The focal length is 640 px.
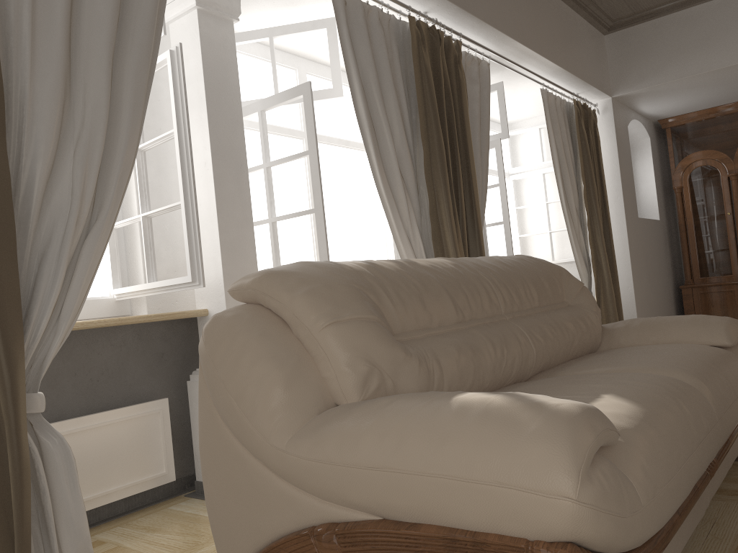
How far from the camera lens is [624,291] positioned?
5627 mm

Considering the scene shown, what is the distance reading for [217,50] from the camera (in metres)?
2.80

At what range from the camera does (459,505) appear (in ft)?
3.67

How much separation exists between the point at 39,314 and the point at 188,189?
787 millimetres

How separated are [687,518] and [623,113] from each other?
197 inches

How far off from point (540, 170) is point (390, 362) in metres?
4.84

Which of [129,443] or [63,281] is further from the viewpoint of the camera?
[129,443]

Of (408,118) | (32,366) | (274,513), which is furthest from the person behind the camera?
(408,118)

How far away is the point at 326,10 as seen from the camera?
336cm

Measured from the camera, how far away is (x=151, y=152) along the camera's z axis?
2904 millimetres

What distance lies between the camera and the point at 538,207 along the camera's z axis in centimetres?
608

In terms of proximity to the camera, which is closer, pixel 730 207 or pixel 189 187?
pixel 189 187

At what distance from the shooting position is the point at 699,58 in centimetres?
520

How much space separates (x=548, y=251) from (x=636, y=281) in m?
0.82

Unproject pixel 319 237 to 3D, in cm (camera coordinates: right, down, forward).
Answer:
(-23, -18, 293)

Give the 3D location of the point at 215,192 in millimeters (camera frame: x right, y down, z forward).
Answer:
(-652, -356, 2707)

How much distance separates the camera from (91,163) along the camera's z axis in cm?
188

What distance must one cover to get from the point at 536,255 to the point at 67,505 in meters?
5.07

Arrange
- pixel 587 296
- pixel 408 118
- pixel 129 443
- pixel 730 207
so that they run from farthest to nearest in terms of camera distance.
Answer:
pixel 730 207, pixel 408 118, pixel 587 296, pixel 129 443

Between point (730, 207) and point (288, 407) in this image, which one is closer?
point (288, 407)

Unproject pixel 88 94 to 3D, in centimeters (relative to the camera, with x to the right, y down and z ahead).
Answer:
(-84, -54, 191)

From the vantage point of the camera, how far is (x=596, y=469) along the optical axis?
1085 millimetres

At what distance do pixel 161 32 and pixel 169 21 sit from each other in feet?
2.50
